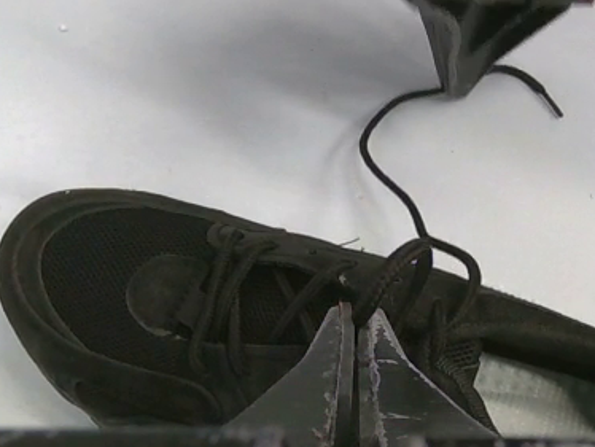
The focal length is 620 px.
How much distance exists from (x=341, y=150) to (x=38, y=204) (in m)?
0.146

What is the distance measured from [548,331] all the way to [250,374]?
0.327ft

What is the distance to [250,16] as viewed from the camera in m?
0.349

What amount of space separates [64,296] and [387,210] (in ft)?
0.509

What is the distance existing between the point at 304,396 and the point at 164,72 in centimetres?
27.2

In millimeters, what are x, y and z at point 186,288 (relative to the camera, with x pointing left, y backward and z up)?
(37, -218, -23)

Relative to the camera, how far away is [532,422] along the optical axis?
0.228 m

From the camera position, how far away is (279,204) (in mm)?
308

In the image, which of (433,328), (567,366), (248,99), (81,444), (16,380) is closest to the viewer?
(81,444)

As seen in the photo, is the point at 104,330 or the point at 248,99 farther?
the point at 248,99

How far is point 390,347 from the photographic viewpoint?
11.5 centimetres

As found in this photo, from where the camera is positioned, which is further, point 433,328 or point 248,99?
point 248,99

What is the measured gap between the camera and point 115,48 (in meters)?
0.337

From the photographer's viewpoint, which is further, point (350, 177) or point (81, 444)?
point (350, 177)

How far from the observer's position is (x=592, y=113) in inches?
13.35

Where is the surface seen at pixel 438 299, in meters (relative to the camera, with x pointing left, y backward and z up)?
(-0.042, -0.182, -0.023)

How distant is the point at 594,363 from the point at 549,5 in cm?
15.9

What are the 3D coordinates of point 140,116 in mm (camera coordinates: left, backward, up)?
(77, -323, 53)

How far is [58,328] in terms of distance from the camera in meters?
0.226

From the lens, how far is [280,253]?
0.208 metres

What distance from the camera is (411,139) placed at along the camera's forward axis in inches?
12.84

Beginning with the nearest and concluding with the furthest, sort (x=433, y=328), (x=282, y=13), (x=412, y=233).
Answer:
(x=433, y=328), (x=412, y=233), (x=282, y=13)

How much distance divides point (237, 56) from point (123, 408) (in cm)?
19.5
